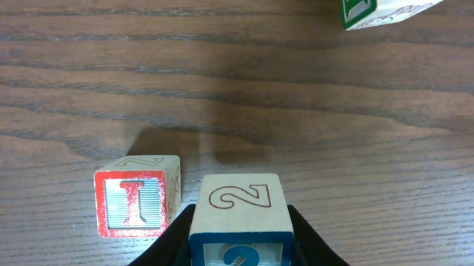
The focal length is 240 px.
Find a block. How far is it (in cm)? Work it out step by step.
Position in the image: (241, 233)
Endpoints: (192, 219), (290, 219)
Size in the image = 290 - 192 = 98 px
True size ~ 3.1 cm
Distance from the camera = focal length * true size / size in the image = 240 * 3.1 / 98 = 7.6 cm
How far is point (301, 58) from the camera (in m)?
0.13
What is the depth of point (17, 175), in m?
0.13
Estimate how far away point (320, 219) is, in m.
0.14
